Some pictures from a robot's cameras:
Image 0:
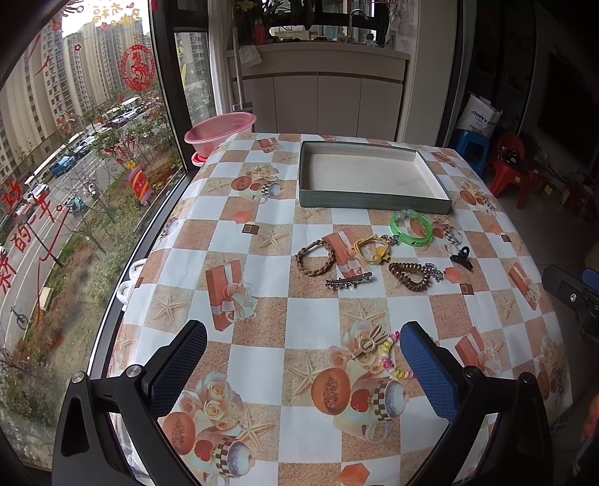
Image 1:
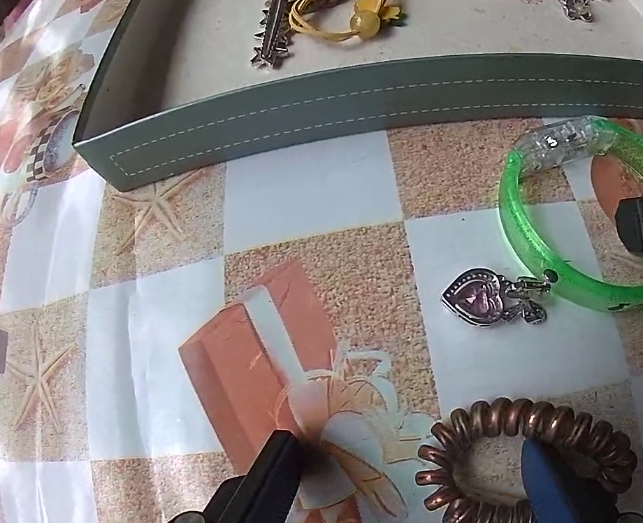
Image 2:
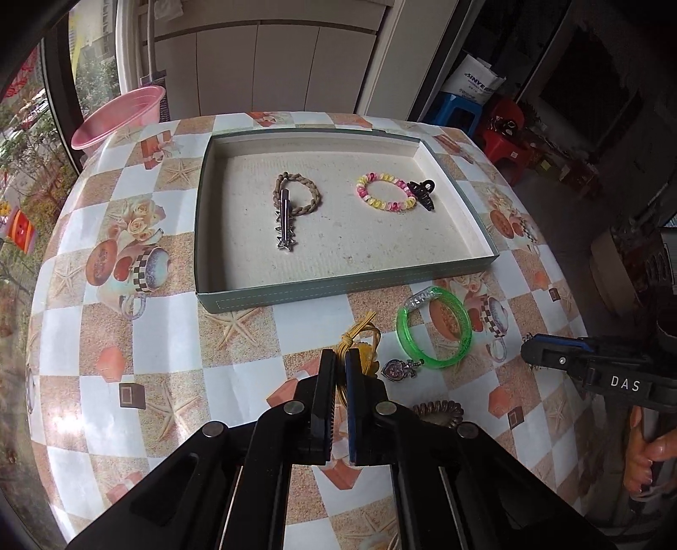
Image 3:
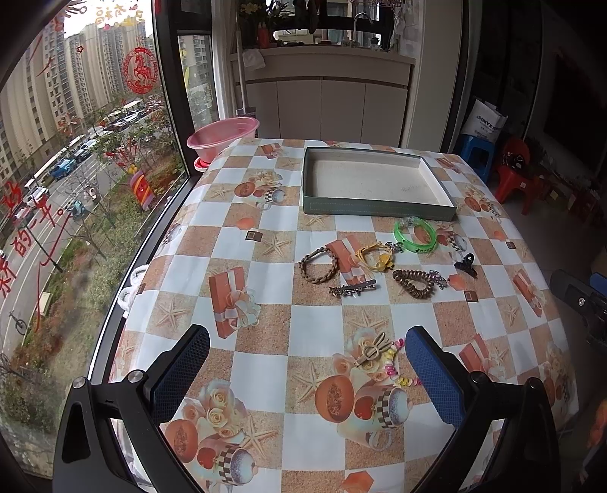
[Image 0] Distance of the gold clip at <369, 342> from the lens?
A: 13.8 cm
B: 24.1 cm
B
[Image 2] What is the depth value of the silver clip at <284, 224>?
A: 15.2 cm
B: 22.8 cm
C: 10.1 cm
B
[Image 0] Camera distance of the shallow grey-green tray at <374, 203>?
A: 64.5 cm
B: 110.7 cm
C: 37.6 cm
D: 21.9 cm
C
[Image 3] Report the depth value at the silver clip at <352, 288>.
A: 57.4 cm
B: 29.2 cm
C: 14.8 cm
B
